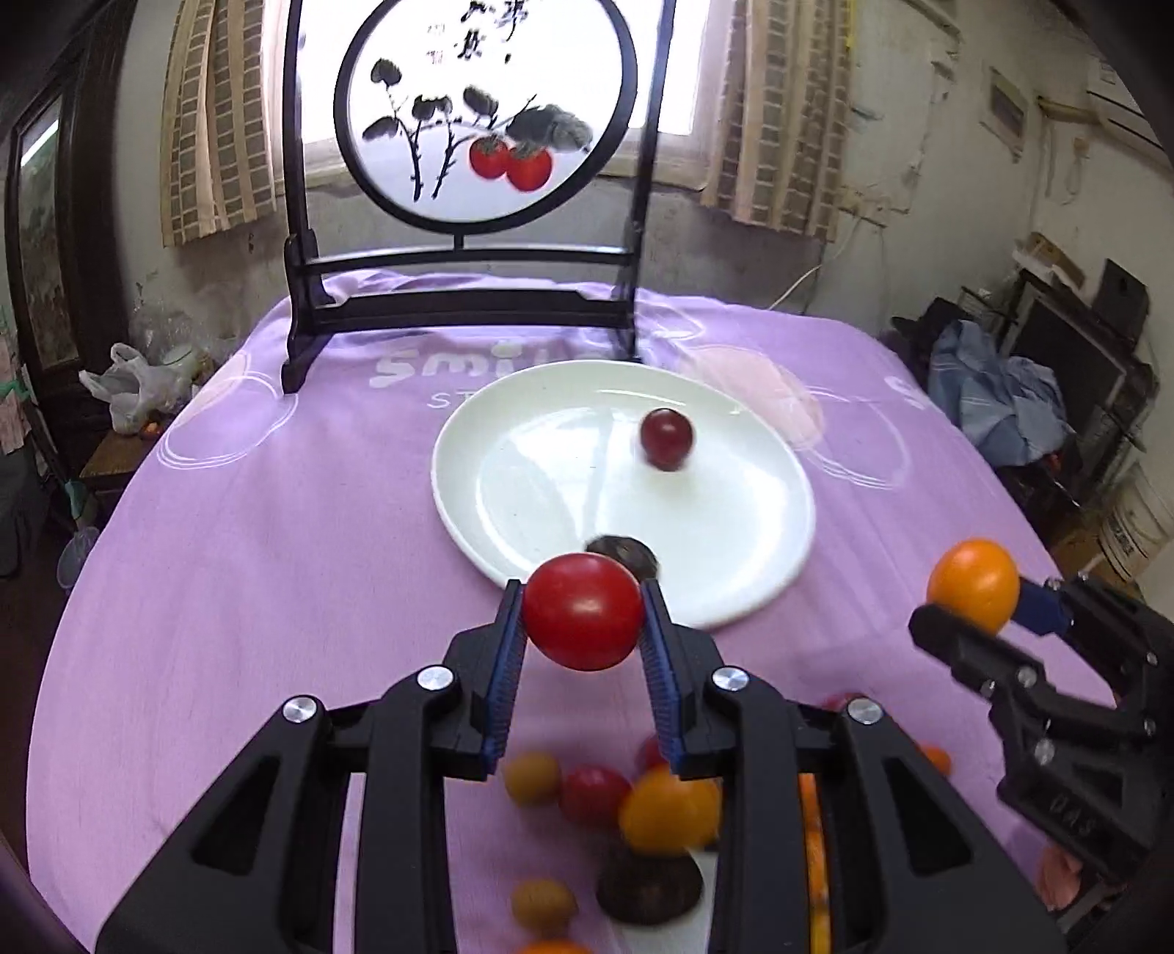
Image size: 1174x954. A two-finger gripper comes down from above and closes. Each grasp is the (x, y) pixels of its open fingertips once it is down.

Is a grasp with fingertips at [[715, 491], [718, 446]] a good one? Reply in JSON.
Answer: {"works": false, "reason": "misses"}

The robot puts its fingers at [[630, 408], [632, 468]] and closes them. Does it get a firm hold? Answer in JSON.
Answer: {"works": false, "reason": "slips"}

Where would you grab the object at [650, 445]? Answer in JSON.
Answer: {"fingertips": [[621, 447], [701, 452]]}

